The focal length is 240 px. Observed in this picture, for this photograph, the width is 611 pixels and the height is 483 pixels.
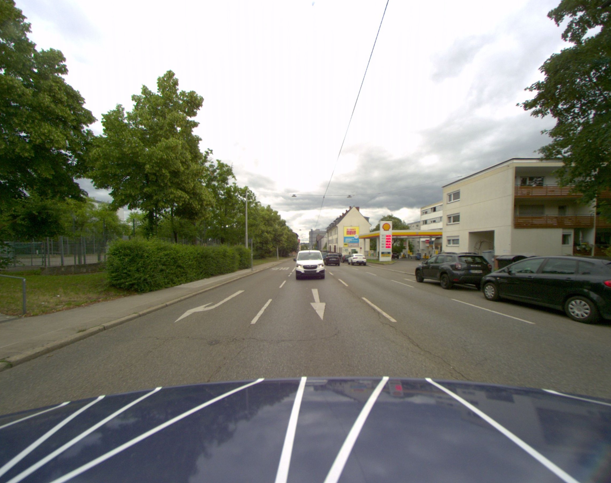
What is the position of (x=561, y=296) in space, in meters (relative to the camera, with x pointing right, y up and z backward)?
(6.27, -1.36, -5.91)

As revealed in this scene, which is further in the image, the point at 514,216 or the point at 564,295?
the point at 514,216

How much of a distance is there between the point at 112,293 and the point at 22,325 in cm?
325

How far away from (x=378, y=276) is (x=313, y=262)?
5.54 meters

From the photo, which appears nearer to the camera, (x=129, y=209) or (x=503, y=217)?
(x=129, y=209)

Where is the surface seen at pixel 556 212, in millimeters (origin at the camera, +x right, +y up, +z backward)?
(23692, 2679, -23265)

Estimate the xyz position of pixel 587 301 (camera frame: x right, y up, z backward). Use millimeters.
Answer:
(6268, -1344, -5353)

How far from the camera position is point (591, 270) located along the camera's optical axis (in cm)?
554

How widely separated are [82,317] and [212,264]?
8.97 m

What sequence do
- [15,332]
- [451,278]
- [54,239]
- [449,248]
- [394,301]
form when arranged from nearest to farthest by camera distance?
[15,332], [394,301], [451,278], [54,239], [449,248]

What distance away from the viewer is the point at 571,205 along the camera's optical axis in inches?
918

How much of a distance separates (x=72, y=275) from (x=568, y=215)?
128 feet

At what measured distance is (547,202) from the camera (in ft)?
76.3

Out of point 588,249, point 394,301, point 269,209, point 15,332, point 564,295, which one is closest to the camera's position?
point 15,332

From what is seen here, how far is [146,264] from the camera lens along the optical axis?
923 centimetres

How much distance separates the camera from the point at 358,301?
330 inches

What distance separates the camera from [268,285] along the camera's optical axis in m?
13.0

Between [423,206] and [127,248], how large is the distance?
223 feet

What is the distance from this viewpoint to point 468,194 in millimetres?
27402

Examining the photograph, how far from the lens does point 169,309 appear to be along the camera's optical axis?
7539 millimetres

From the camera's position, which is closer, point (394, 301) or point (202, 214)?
point (394, 301)

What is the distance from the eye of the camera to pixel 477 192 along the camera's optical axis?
26057mm

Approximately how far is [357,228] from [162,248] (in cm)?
7163
